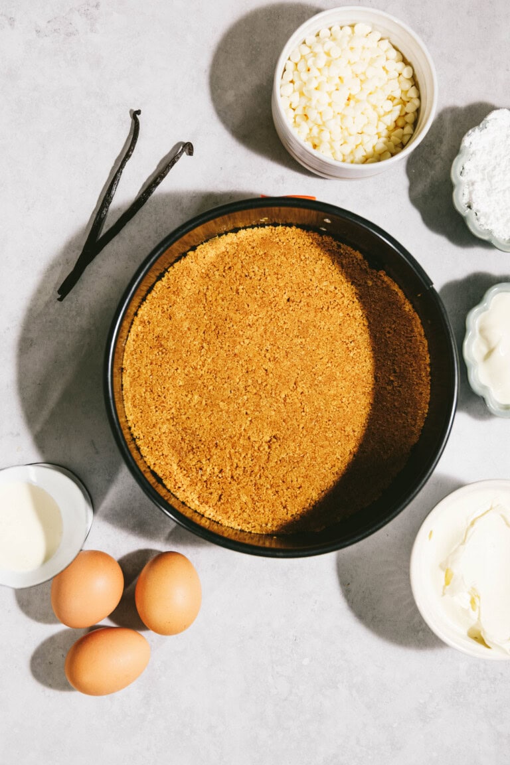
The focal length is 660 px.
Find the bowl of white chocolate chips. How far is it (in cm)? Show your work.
Location: (353, 91)
Endpoints: (318, 174), (385, 14)
Size in the image = √((385 − 318)² + (174 − 14)²) = 173 px
Real size ≈ 11.3 cm
Depth = focal length × real size ÷ size in the image = 660 × 11.3 ÷ 173 = 43.1 cm
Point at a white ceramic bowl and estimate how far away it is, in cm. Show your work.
Location: (409, 54)
Endpoints: (308, 169), (400, 22)
Size in the image = √((400 − 308)² + (169 − 22)²) = 173 px
Real size ≈ 11.2 cm
Depth = focal length × real size ÷ size in the image = 660 × 11.2 ÷ 173 = 42.7 cm
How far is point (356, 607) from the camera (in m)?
0.468
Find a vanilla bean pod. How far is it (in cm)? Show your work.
Location: (100, 216)
Endpoints: (62, 298), (140, 110)
Size in the image = √((140 − 62)² + (298 − 110)²) = 204 px
Real size ≈ 13.4 cm
Depth = focal length × real size ÷ size in the image = 660 × 13.4 ÷ 204 = 43.4 cm
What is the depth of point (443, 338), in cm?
40.5
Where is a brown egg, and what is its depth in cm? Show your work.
Location: (106, 660)
Endpoints: (66, 677), (147, 643)
Size in the image = √((147 − 66)² + (677 − 643)²) = 88 px
Real size ≈ 5.7 cm
Depth = focal length × real size ÷ size in the image = 660 × 5.7 ÷ 88 = 42.8 cm
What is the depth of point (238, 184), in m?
0.449
